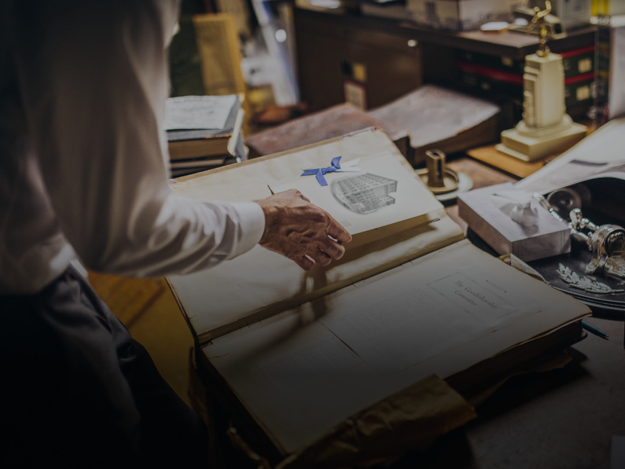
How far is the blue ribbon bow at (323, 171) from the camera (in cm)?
97.9
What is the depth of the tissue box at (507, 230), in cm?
91.8
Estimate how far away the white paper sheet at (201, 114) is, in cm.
123.2
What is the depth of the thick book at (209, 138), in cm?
114.0
